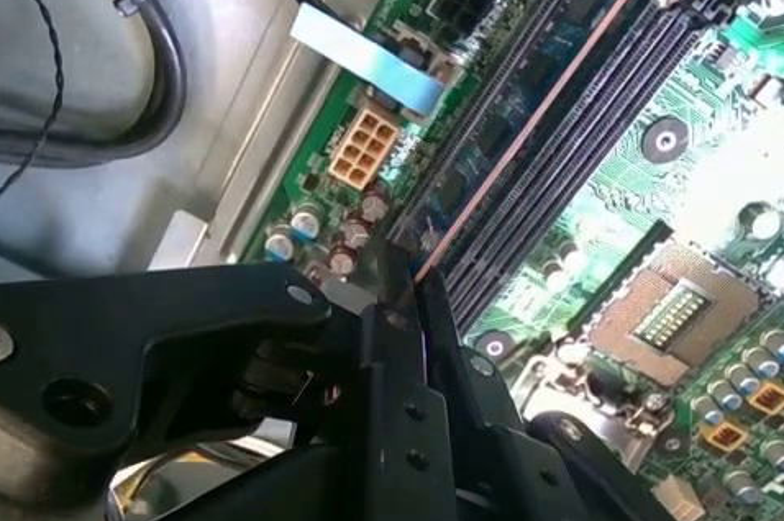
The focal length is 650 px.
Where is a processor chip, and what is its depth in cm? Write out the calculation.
Location: (681, 305)
Edge pixels: (625, 365), (718, 267)
Apparent size = sqrt((718 - 625)^2 + (365 - 267)^2) = 135 px
Real size ≈ 3.9 cm
Depth = focal length * real size / apparent size = 650 * 3.9 / 135 = 18.8 cm
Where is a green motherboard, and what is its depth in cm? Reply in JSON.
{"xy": [714, 280], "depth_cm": 18.6}
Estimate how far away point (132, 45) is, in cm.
17.2
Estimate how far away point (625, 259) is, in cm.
18.4
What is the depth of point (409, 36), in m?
0.15
